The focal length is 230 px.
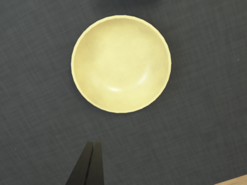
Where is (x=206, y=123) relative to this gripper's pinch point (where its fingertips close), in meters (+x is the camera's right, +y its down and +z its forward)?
(0.146, 0.019, 0.241)

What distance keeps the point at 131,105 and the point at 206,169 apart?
18.6 centimetres

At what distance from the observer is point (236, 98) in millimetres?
352

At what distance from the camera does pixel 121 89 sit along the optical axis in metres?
0.34

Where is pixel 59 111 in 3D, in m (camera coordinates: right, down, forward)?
(-0.101, 0.030, 0.354)

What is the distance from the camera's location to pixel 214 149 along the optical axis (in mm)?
382

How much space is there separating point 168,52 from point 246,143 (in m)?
0.21

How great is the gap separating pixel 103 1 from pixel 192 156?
28.3cm

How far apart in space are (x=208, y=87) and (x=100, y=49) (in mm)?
171

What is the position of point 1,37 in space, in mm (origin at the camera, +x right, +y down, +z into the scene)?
(-173, -78, 313)

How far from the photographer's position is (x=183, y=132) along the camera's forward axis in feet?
1.21

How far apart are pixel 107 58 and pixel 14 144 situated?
0.711ft

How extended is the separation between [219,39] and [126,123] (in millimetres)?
183

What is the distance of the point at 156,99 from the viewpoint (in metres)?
0.35

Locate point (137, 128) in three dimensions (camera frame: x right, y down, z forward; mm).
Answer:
(22, 57, 366)

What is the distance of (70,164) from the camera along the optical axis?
1.275 ft

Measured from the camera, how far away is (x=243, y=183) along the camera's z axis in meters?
1.37

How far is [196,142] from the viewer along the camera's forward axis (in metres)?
0.38

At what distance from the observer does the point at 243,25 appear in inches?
12.41
